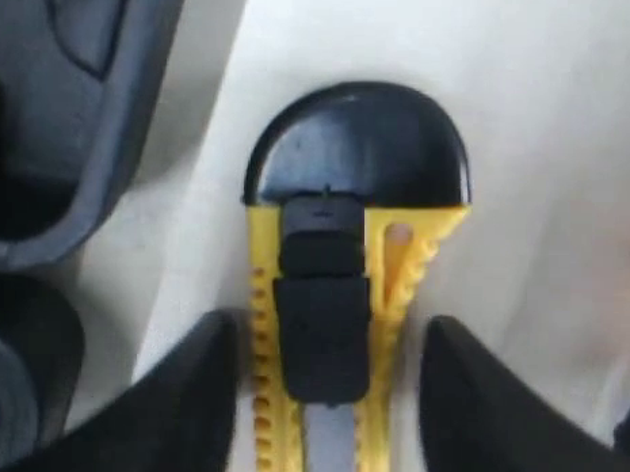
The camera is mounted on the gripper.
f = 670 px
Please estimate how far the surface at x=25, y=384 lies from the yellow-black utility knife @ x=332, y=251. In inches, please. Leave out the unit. 2.0
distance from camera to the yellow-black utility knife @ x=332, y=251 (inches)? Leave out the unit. 4.3
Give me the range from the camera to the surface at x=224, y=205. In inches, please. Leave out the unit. 4.7
